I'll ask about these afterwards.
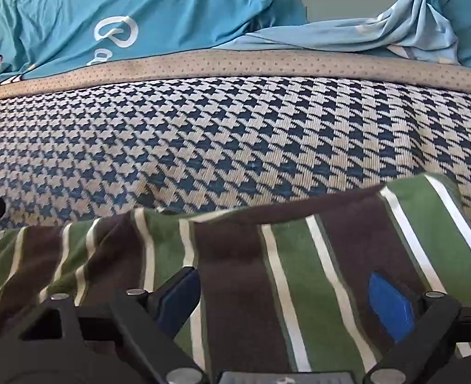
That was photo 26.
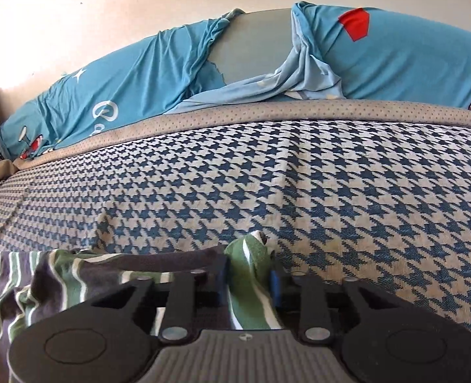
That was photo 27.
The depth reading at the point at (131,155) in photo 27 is 0.352 m.
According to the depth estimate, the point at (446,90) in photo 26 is 0.318 m from the camera.
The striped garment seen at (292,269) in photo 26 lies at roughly 0.172 m from the camera.
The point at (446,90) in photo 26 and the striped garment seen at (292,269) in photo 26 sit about 0.289 m from each other.
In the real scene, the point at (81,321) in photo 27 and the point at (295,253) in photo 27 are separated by 0.148 m, point to point.
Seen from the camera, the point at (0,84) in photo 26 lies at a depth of 0.488 m.
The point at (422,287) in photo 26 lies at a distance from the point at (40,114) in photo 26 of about 0.458 m.
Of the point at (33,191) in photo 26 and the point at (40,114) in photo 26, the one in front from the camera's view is the point at (33,191) in photo 26.
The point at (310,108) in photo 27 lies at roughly 0.313 m from the camera.
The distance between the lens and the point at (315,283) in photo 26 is 0.164 m.
